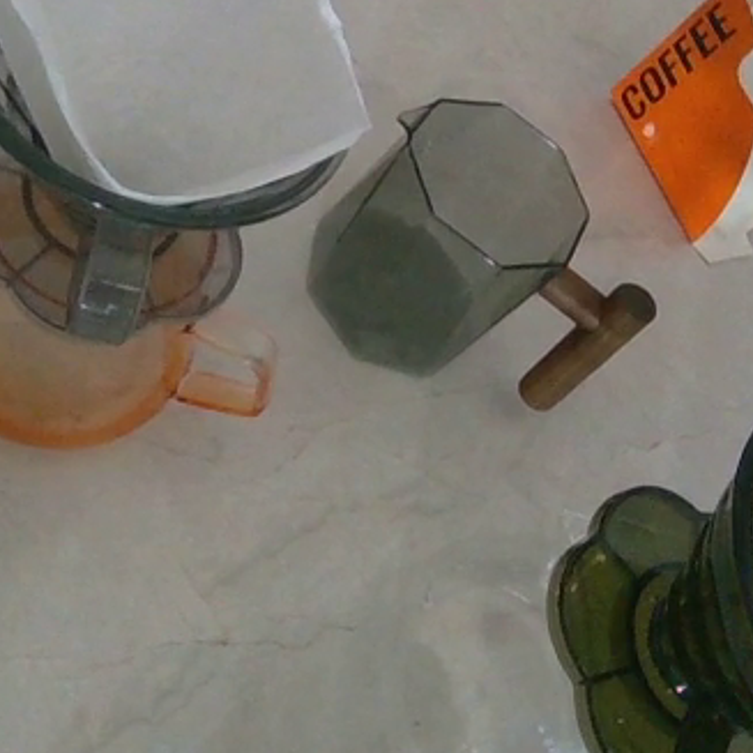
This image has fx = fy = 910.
(1) how much to nudge the hand left or right for the orange cup seen at (56, 374)
A) 10.8 centimetres right B) 10.8 centimetres left
Solution: B
(2) how much do we translate the arm in the plane normal to the approach direction to target the dripper seen at (689, 650)
A) 8.7 centimetres right and 11.2 centimetres down B) 8.7 centimetres left and 11.2 centimetres up C) 8.7 centimetres right and 11.2 centimetres up D) 8.7 centimetres left and 11.2 centimetres down
Solution: A
(3) Tell me the along-axis distance from the gripper's tips to the dripper seen at (689, 650).
A) 3.1 centimetres B) 1.8 centimetres C) 5.3 centimetres D) 9.3 centimetres
Solution: D
(4) What's the left-right separation from the fingertips to the grey faceted pot seen at (447, 236)?
A) 3.9 centimetres left B) 3.9 centimetres right
Solution: B
(5) What distance along the pointing axis separates the jaws from the grey faceted pot seen at (447, 236)?
A) 12.4 centimetres B) 24.1 centimetres
Solution: B
(6) Estimate how much forward motion is left before the fingertips come level with the orange cup seen at (56, 374).
A) 58.0 centimetres B) 36.0 centimetres C) 22.4 centimetres
Solution: C
